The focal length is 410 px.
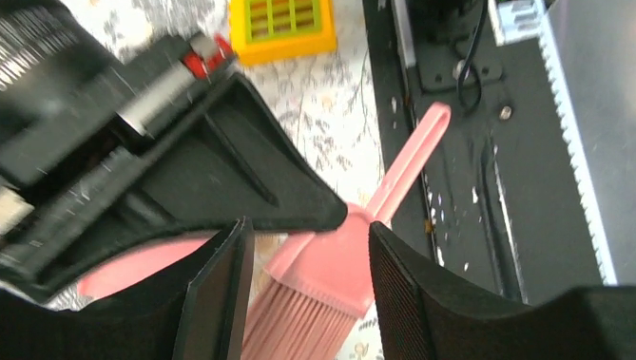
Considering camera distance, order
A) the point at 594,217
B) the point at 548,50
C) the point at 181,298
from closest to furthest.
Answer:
the point at 181,298 → the point at 594,217 → the point at 548,50

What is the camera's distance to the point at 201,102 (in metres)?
0.146

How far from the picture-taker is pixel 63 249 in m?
0.115

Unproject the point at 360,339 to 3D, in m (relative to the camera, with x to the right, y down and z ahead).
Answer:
(0.035, 0.133, 0.343)

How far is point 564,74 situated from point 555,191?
0.104 m

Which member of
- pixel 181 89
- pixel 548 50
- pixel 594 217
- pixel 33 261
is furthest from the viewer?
pixel 548 50

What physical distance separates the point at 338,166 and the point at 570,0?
0.256 meters

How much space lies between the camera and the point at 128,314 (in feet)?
0.205

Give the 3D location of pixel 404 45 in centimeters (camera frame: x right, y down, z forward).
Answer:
(8.1, -12.8, 38.4)

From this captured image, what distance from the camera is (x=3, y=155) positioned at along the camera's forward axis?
0.102 metres

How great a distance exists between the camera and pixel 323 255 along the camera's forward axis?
0.614 ft

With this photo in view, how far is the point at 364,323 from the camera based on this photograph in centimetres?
34.4

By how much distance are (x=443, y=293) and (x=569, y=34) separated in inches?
14.66

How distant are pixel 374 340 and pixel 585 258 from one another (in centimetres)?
17.9

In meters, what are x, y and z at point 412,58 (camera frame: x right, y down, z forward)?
(0.088, -0.114, 0.380)

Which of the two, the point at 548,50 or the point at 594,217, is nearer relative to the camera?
the point at 594,217

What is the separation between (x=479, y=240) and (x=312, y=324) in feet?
0.656

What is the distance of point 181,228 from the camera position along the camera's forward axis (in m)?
0.138

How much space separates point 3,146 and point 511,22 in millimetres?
391

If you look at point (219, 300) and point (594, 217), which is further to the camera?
point (594, 217)

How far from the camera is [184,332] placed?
72 mm

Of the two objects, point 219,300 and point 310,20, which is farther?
point 310,20

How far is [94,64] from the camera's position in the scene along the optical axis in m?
0.129
